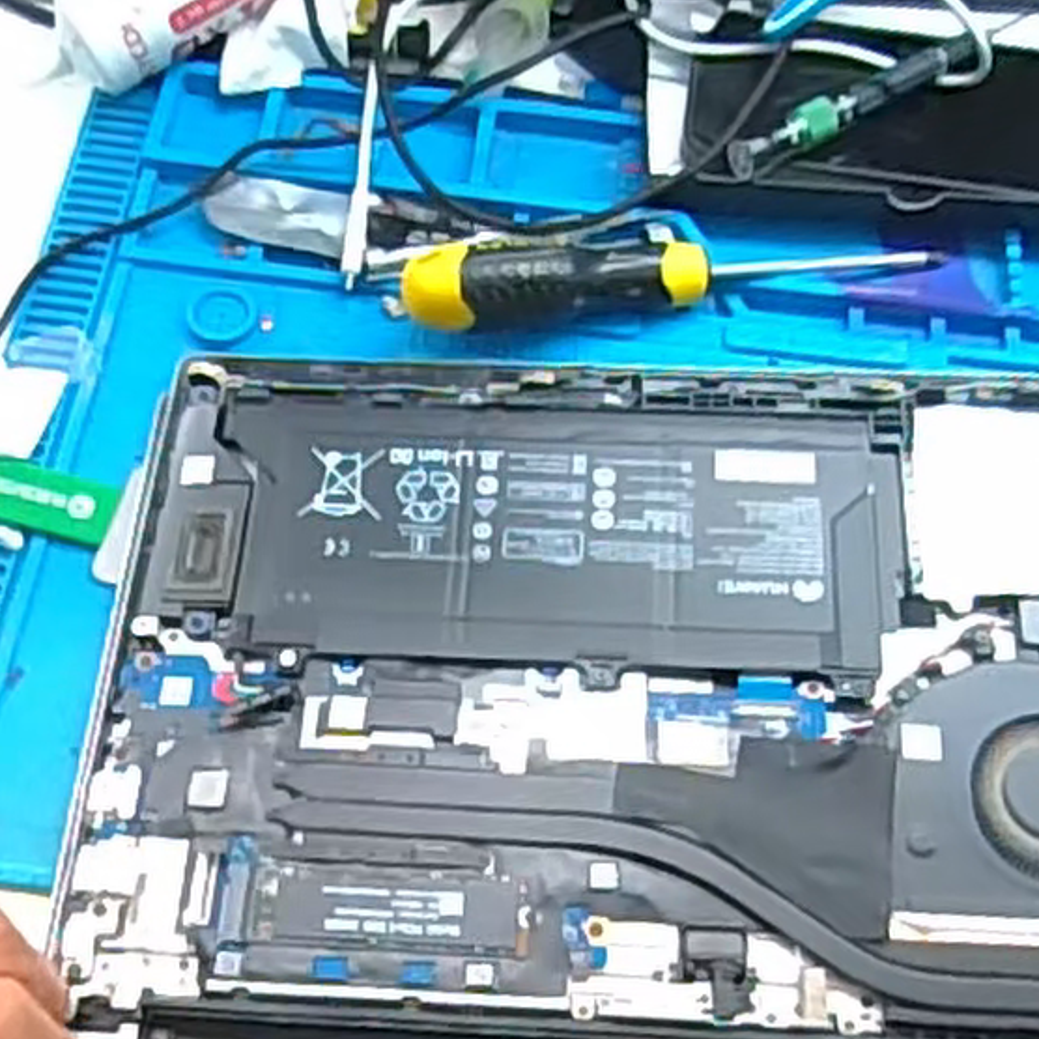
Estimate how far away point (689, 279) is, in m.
0.453
